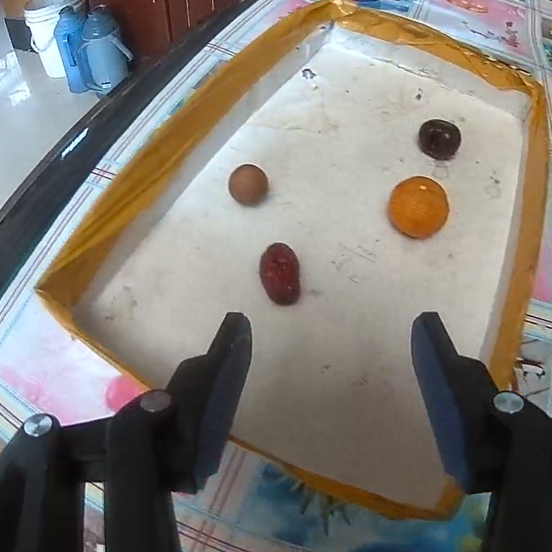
To widen the gap between the red fruit at column 278, row 269 and the small orange fruit at column 419, row 209 by nudging only the small orange fruit at column 419, row 209, which side of the small orange fruit at column 419, row 209 do you touch, left or right, in the camera's view? -> Left.
Trading the positions of the red fruit at column 278, row 269 and the small orange fruit at column 419, row 209, which of them, the red fruit at column 278, row 269 or the small orange fruit at column 419, row 209, moves to the left? -> The small orange fruit.
